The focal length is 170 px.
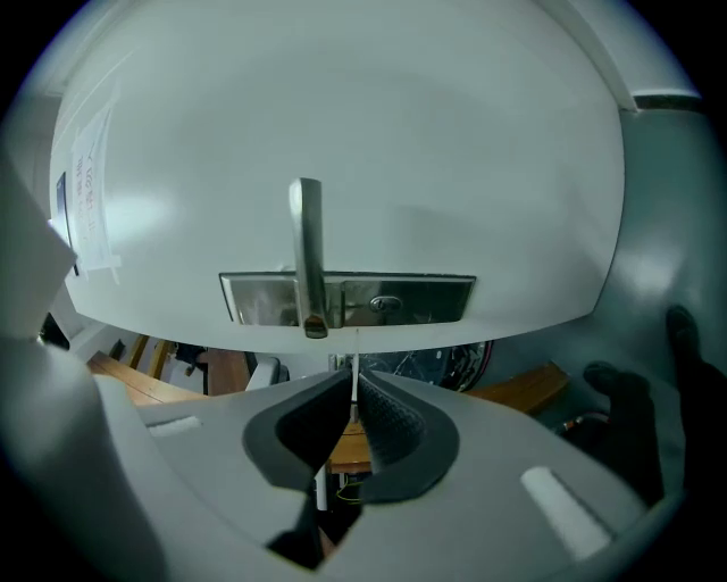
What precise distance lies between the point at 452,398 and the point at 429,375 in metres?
1.166

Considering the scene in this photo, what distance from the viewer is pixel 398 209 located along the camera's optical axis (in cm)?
17.3

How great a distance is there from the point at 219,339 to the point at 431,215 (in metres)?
0.348

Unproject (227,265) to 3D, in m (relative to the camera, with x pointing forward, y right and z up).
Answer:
(0.177, -0.165, 0.028)

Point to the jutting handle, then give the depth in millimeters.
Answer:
[308,256], 122 millimeters

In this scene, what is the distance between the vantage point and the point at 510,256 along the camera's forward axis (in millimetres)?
211

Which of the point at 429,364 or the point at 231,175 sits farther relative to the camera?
the point at 429,364

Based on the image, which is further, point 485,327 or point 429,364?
point 429,364

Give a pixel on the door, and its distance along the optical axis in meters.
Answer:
(342, 138), 0.137 meters

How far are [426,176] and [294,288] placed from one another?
0.191m

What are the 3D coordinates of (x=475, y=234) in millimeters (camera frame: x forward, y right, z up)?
(192, 143, 69)

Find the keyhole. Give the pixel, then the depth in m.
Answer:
(385, 304), 0.215 m

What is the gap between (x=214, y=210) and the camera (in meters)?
0.148

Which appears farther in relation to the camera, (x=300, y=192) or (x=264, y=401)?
(x=300, y=192)

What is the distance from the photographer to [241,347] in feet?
0.757

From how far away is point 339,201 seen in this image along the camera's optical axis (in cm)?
16.4

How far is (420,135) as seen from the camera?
14.0cm

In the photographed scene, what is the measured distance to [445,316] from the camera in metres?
0.236

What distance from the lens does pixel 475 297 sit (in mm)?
235

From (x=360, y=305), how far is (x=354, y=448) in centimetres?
40.3
